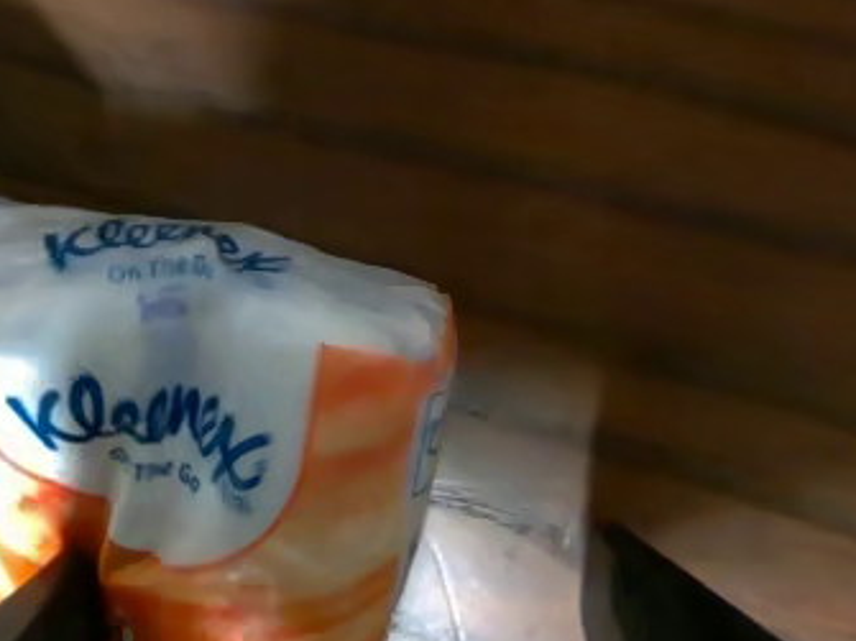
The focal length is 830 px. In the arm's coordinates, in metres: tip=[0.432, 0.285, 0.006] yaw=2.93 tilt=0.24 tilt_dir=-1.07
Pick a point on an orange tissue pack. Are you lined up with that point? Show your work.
Orange tissue pack: pixel (198, 463)
Where the gripper would land: (315, 609)
Offset right in the image ≈ -0.010 m
Offset up in the image ≈ 0.023 m
Image right, in the arm's axes = (cos(yaw), sin(yaw)) = (cos(2.93), sin(2.93)) = (-0.978, 0.210)
Image up, in the arm's axes = (-sin(yaw), cos(yaw)) = (-0.210, -0.978)
Move = offset right · image right + offset up · image up = -0.010 · (-0.978, 0.210) + 0.023 · (-0.210, -0.978) = (0.005, -0.025) m
New position = tip + move = (0.432, 0.285) + (0.005, -0.025) = (0.437, 0.260) m
Length of the move = √(0.005² + (-0.025)²) = 0.025 m
Lined up (within 0.02 m)? 0.025 ≥ 0.02, so no
